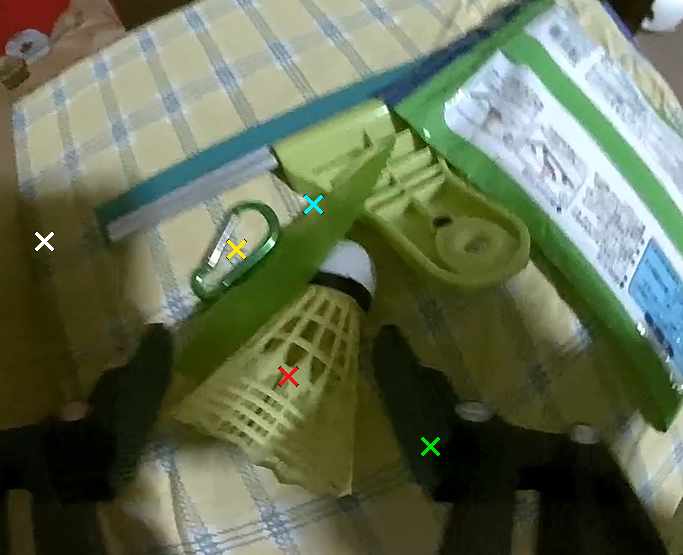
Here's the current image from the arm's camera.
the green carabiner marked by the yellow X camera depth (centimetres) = 14
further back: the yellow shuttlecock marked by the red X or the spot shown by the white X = spot shown by the white X
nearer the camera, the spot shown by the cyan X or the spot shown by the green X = spot shown by the green X
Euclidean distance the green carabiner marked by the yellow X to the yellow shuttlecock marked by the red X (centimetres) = 5
